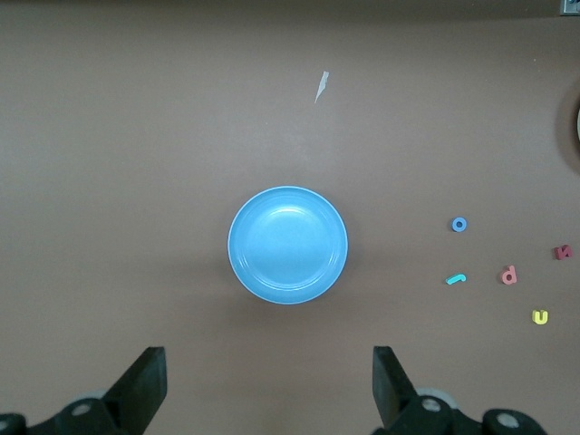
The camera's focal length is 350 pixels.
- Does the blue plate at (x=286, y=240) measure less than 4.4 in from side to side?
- No
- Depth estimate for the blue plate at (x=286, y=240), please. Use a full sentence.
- Measured from the camera, the blue plate at (x=286, y=240) is 23.5 in away.
